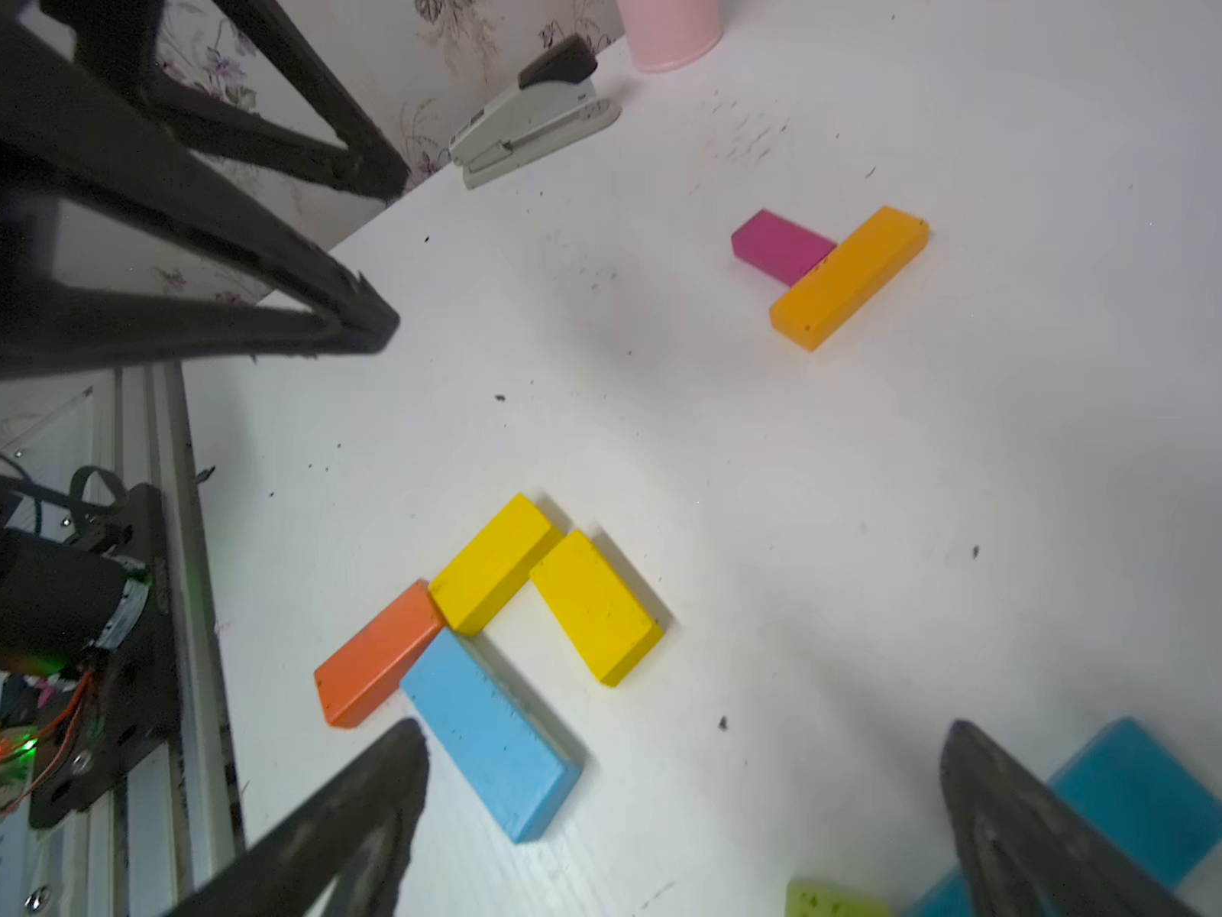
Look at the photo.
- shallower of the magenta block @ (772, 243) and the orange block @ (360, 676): The orange block
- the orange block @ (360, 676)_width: 0.031 meters
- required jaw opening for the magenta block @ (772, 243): 0.033 meters
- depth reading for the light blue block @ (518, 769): 0.193 meters
